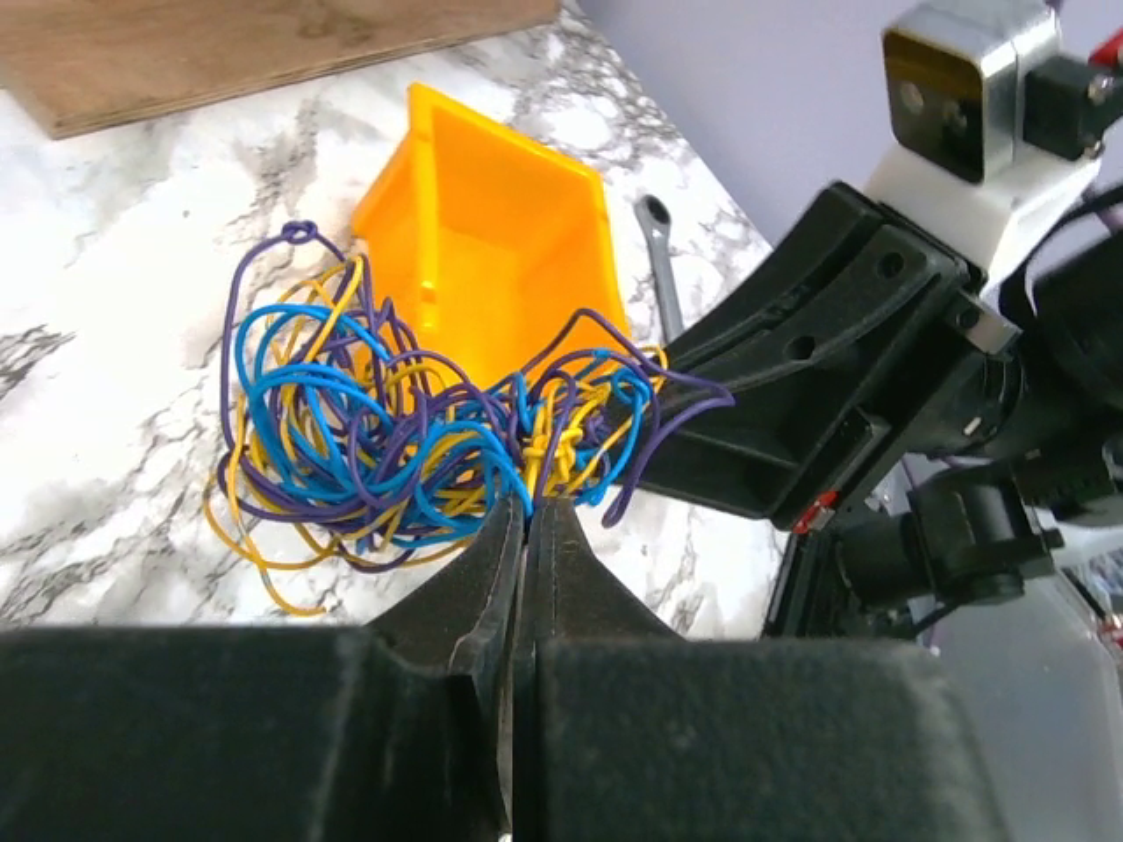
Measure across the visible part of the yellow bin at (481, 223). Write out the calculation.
True size: about 14.6 cm
Opposite edges: (368, 193), (625, 321)
Size in pixels = sqrt((625 - 368)^2 + (321 - 193)^2) = 287 px
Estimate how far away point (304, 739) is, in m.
0.031
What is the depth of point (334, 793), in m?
0.034
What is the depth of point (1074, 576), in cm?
88.3
